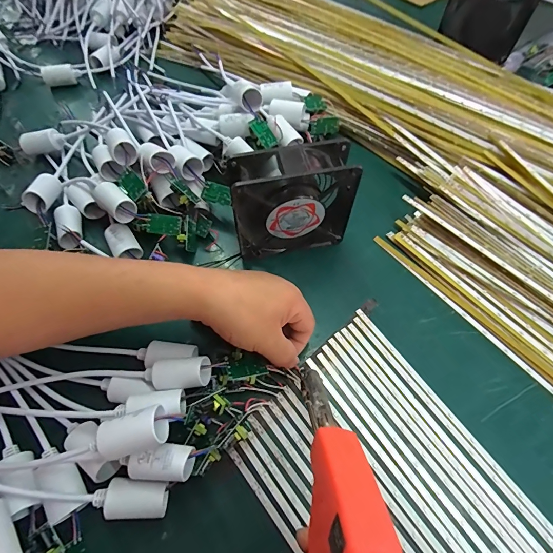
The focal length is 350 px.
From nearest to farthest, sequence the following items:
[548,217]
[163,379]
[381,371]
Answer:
[163,379]
[381,371]
[548,217]

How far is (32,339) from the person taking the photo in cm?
28.7

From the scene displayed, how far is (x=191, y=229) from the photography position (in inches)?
15.74

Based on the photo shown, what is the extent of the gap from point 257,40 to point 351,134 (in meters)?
0.224

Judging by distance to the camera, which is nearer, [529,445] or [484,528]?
[484,528]

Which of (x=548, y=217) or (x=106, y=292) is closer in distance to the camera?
(x=106, y=292)

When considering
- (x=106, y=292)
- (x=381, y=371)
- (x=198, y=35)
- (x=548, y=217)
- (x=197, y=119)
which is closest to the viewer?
(x=106, y=292)

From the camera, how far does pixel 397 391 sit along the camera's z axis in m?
0.332

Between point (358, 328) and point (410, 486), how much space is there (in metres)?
0.142

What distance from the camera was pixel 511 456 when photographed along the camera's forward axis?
0.306 meters

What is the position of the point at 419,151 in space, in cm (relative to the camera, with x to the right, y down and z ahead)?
(18.4, -16.0, 45.1)

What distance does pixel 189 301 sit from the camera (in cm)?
26.3

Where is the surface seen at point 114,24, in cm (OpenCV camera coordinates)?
(-27.3, -42.4, 59.4)

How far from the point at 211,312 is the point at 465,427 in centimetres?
24.9

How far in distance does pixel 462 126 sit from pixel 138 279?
1.404 ft

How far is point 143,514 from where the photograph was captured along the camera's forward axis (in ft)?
0.881

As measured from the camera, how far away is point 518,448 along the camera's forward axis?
12.18 inches

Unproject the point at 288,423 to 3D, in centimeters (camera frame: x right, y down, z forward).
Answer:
(1.0, 13.2, 31.6)

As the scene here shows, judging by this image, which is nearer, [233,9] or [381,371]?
[381,371]

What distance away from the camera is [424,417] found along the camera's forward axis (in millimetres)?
320

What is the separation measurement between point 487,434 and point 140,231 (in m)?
0.407

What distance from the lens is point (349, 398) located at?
328 mm

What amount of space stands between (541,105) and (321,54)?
320mm
